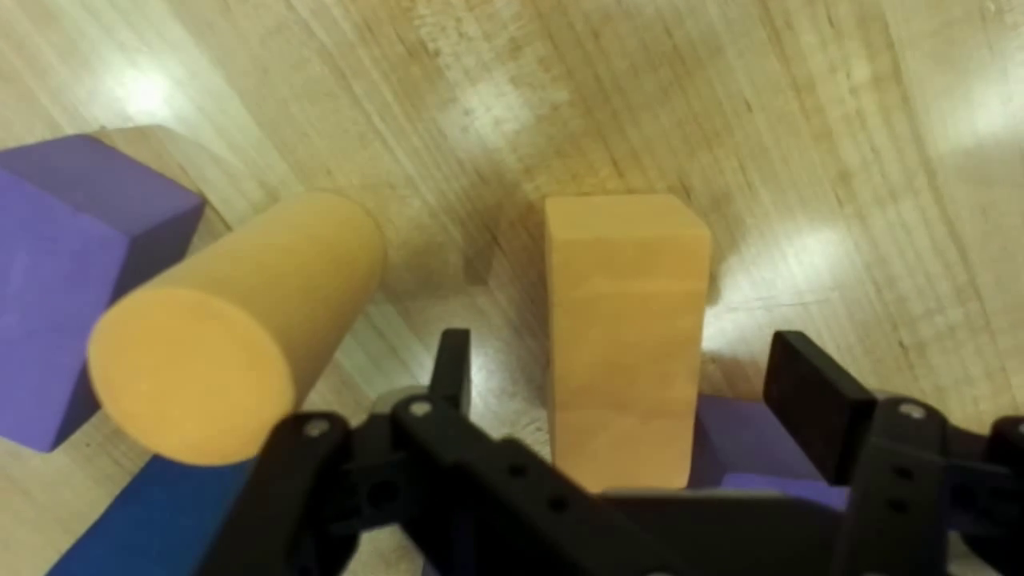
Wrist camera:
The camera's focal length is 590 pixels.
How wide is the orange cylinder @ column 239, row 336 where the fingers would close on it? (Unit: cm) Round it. 3cm
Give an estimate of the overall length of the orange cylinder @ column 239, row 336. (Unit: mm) 81mm
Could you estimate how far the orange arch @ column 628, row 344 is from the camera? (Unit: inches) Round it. 6in
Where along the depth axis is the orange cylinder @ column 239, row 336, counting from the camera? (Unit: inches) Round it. 4in
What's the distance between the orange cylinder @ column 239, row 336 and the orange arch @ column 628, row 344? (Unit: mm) 88mm
